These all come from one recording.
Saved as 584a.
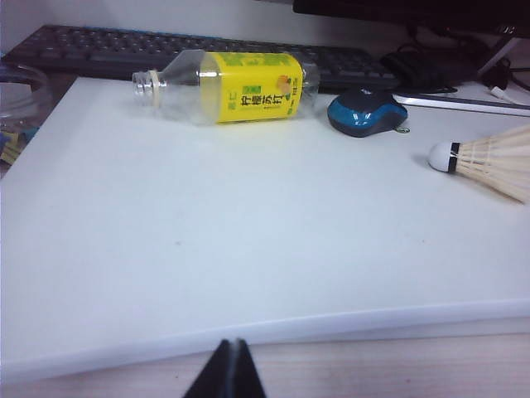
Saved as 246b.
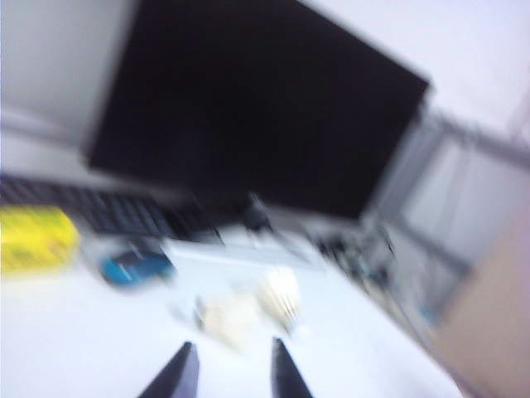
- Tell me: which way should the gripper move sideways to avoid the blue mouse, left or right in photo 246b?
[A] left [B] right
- [B] right
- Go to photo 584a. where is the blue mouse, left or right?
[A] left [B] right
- [B] right
